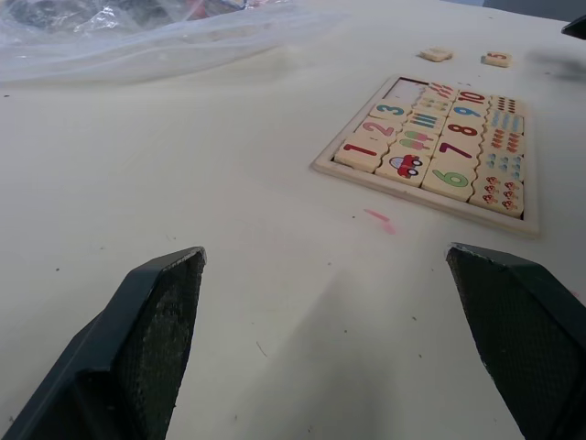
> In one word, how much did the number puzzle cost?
Unknown
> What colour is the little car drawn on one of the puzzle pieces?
The little car is red.
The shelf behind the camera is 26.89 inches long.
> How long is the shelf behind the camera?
26.89 inches
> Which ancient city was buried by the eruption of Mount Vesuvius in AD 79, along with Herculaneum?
Pompeii
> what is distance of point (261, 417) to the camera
It's roughly 116mm from the lens.
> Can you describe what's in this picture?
A wooden number puzzle sits on a white surface with two loose pieces beyond it, a clear plastic bag at the upper left, and two dark gripper fingers in the foreground.
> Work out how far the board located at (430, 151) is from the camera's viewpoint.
Roughly 246mm.
